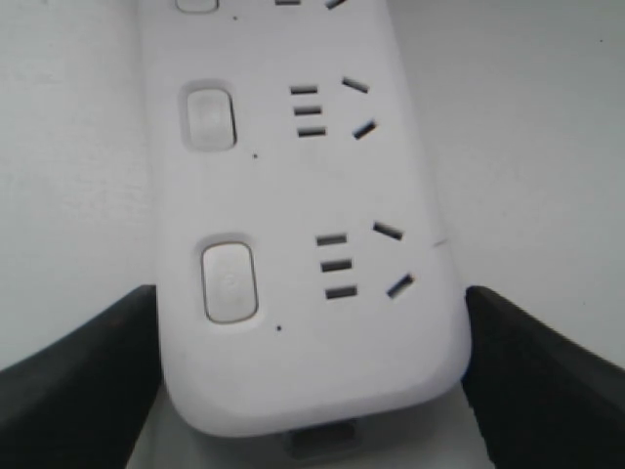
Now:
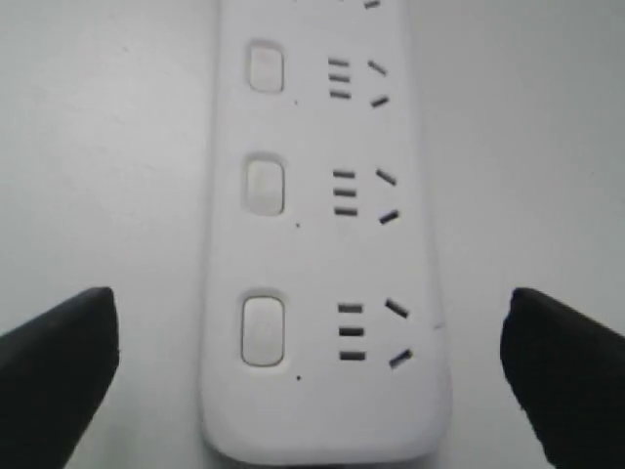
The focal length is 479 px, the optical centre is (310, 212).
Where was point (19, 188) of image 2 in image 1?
out of view
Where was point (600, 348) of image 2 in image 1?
on the gripper
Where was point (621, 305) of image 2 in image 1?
out of view
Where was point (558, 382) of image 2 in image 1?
on the gripper
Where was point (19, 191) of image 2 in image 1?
out of view
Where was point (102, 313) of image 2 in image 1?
on the gripper
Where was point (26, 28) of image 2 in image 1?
out of view
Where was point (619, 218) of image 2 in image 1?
out of view
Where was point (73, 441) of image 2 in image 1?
on the gripper
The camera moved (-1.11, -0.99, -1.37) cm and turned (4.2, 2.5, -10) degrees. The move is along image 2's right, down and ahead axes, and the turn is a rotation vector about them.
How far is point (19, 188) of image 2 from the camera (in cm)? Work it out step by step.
Same point in image 1: out of view, so can't triangulate
Depth by eye ≈ 15.0 cm
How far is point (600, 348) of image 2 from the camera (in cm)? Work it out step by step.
Same point in image 1: it moves with the camera, so can't triangulate
Depth by eye ≈ 8.9 cm
